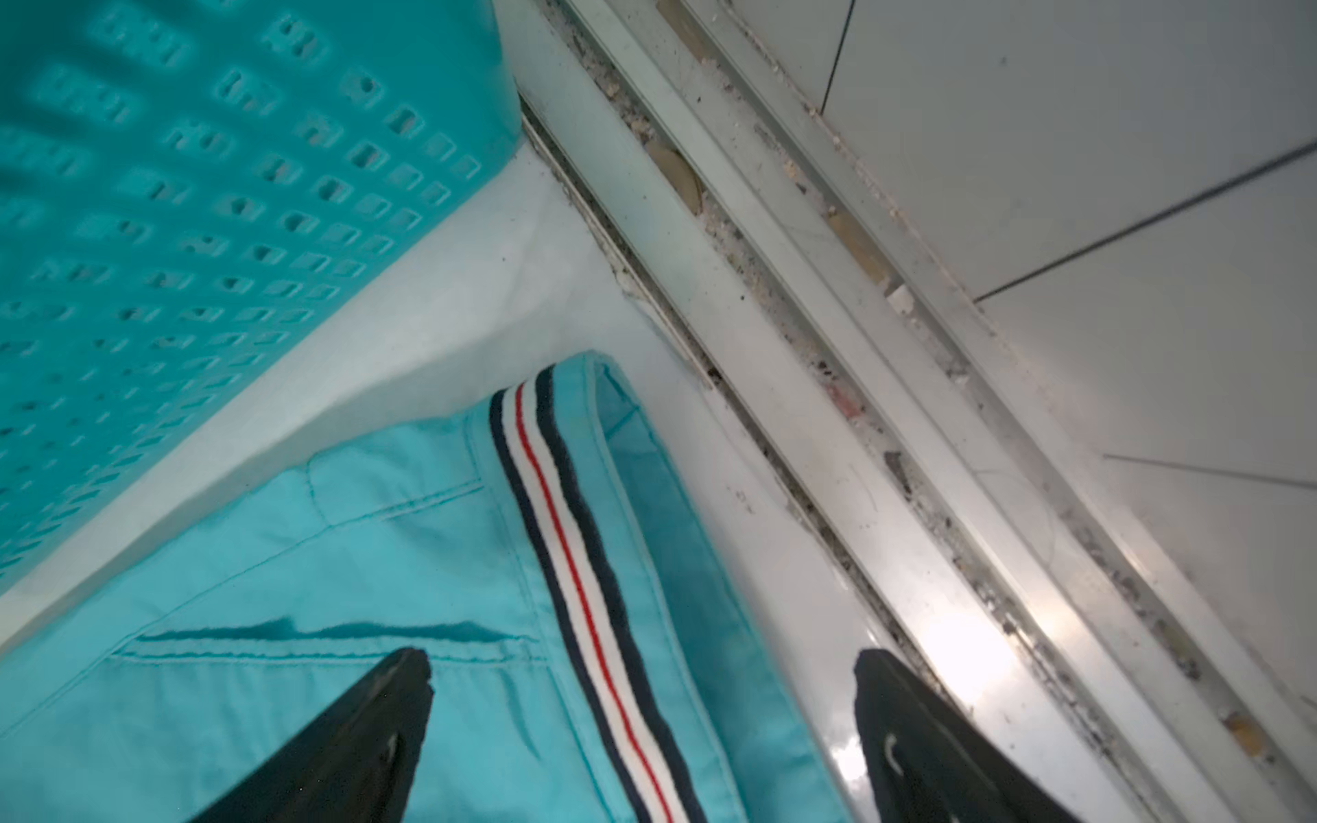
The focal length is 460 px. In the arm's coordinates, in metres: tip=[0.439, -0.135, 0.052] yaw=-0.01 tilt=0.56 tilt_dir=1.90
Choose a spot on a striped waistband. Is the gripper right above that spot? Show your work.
Striped waistband: at (569, 542)
Where the gripper would land: (659, 650)
Error right in the image ≈ -0.021 m
Error up in the image ≈ 0.022 m
Image right, in the arm's axes = (cos(yaw), sin(yaw)) = (cos(-0.01), sin(-0.01)) = (1.000, -0.010)
Image up, in the arm's axes = (-sin(yaw), cos(yaw)) = (0.010, 1.000)
Move = error right × image right + error up × image up = -0.021 × (1.000, -0.010) + 0.022 × (0.010, 1.000) = (-0.021, 0.022) m
Goal = tip + move = (0.439, -0.135) + (-0.021, 0.022) = (0.418, -0.113) m
Distance to move = √((-0.021)² + 0.022²) = 0.030 m
Lined up (within 0.02 m)? 0.030 ≥ 0.02, so no
